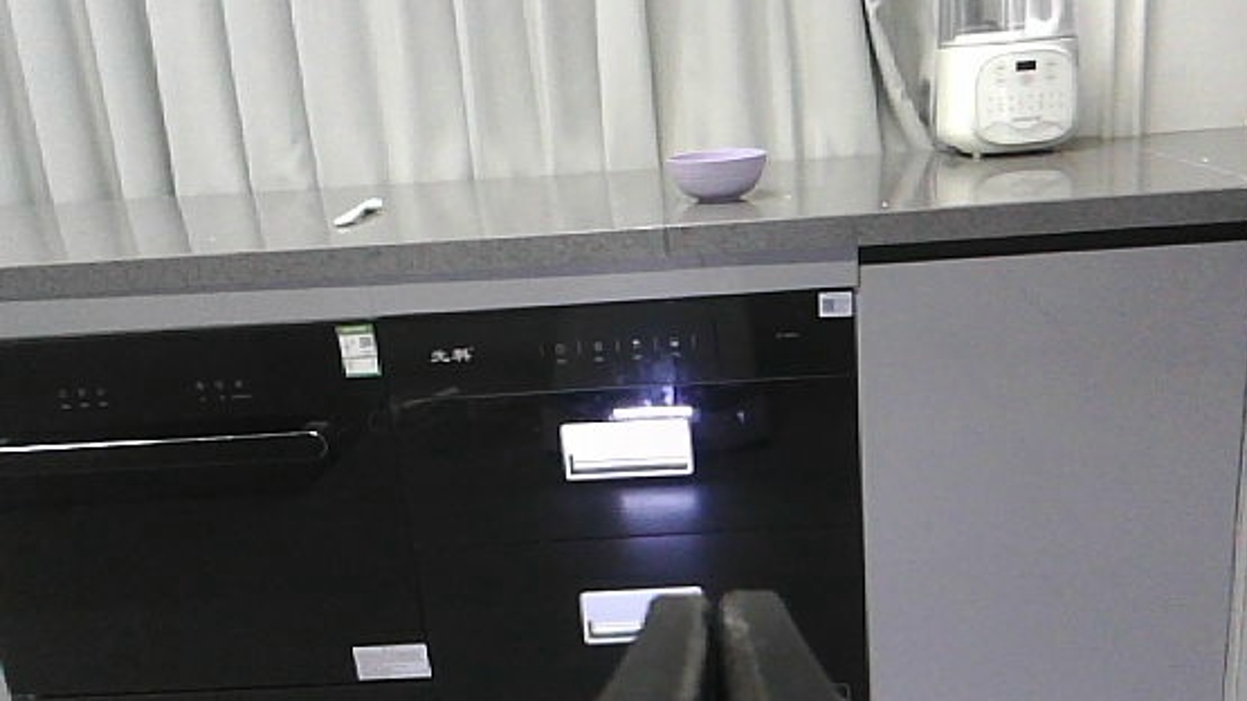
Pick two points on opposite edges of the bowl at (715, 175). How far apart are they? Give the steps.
True span ≈ 11.3 cm
Edge pixels: (670, 175), (758, 175)
Span in pixels = 758 - 670 = 88 px
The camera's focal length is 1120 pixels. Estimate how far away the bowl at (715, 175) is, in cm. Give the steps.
Depth = focal length * true span / span in pixels = 1120 * 11.3 / 88 = 143.8 cm
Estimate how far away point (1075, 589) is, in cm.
145.5
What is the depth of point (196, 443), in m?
1.395
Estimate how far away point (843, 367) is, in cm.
136.9
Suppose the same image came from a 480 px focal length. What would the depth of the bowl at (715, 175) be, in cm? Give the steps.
Depth = focal length * true span / span in pixels = 480 * 11.3 / 88 = 61.6 cm
